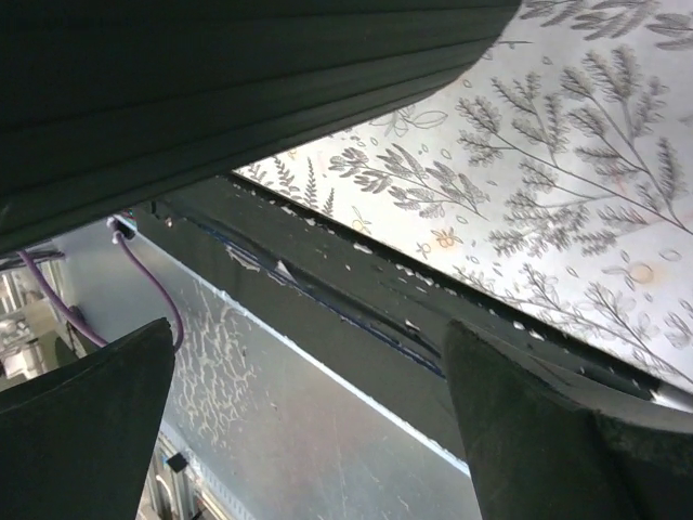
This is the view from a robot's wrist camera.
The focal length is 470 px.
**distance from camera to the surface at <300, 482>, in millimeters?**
487 mm.

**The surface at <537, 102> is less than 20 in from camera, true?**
Yes.

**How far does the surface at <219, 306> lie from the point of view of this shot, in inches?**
18.4 in.

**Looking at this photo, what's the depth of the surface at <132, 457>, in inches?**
4.3 in.

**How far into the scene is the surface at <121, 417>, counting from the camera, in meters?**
0.102 m.

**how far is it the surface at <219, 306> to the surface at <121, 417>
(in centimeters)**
37.5 cm.

